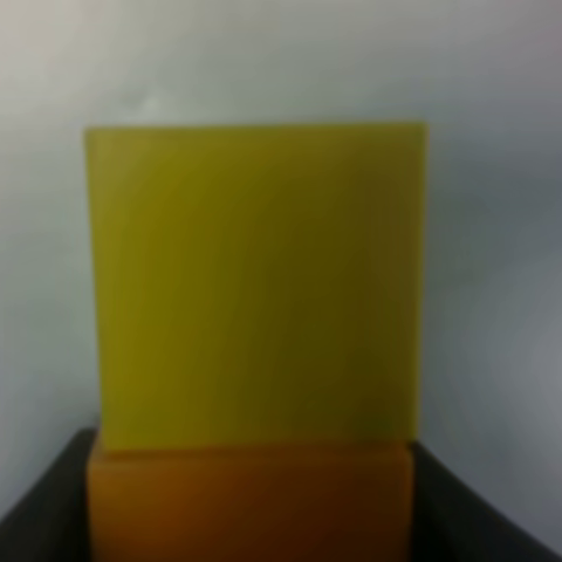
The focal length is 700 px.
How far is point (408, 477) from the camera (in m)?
0.097
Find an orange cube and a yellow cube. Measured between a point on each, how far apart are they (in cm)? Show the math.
Orange cube: at (251, 498), depth ≈ 9.6 cm
Yellow cube: at (258, 281), depth ≈ 9.6 cm
Difference across the image ≈ 2.9 cm
Depth difference = 9.6 - 9.6 = 0.0 cm
Straight-line distance = √(difference across the image² + depth difference²) = √(2.9² + 0.0²) = 2.9 cm
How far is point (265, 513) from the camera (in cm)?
9.7
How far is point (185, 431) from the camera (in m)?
0.099
